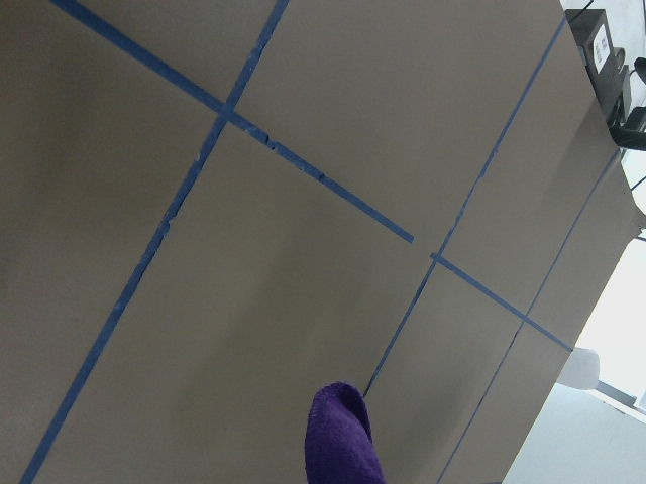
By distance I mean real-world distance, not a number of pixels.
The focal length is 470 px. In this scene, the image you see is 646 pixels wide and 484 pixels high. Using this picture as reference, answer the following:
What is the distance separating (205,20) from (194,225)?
0.16m

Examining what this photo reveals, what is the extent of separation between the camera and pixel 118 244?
0.37 metres

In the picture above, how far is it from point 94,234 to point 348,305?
316mm

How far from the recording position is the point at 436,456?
3.013ft

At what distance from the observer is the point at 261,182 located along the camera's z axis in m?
0.44

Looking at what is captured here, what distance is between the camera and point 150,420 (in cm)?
44.7

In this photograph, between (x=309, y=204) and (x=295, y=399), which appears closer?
(x=309, y=204)

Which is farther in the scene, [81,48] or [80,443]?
[80,443]

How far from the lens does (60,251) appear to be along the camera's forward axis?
34.4cm

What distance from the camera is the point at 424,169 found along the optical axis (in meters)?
0.59

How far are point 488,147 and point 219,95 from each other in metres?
0.43

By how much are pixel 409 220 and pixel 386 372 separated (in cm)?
23.8

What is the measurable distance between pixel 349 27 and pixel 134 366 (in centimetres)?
36.8

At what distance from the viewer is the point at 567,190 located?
2.933 feet

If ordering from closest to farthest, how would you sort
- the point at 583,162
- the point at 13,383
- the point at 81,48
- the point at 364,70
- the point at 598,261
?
the point at 81,48 → the point at 13,383 → the point at 364,70 → the point at 583,162 → the point at 598,261

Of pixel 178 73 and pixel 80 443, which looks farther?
pixel 80 443

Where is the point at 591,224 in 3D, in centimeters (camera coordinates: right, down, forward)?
(59.5, -4.5, 104.0)

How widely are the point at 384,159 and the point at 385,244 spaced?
0.11 metres

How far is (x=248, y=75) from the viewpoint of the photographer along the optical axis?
1.291 feet

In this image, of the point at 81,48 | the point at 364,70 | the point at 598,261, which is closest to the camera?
the point at 81,48

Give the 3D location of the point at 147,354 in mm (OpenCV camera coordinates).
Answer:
(-157, 98, 421)

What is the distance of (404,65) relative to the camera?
50.5 centimetres

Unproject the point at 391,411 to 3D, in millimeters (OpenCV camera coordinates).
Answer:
(107, 265, 743)
